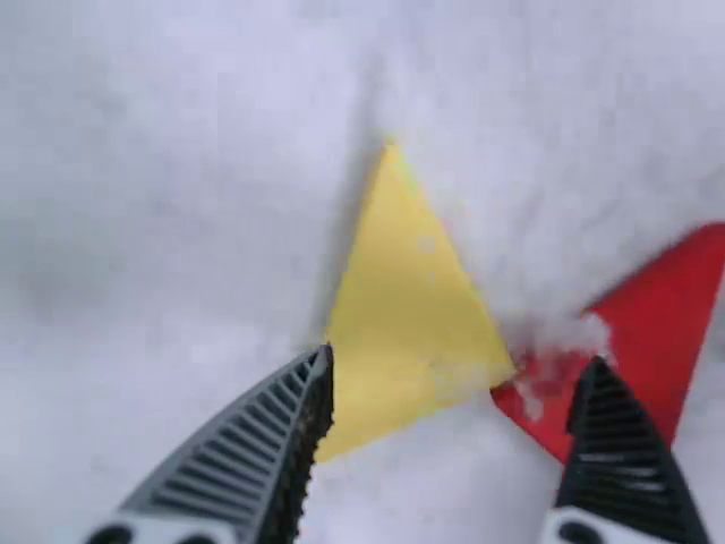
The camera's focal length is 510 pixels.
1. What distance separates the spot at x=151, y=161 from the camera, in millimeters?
I'd estimate 114 mm.
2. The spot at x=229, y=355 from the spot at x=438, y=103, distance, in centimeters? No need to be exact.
Straight line: 8 cm.
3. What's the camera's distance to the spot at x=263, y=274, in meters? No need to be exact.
About 0.12 m.
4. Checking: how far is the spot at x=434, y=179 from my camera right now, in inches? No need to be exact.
Maybe 5 in.
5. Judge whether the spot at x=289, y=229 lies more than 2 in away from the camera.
yes
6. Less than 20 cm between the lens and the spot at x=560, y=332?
yes
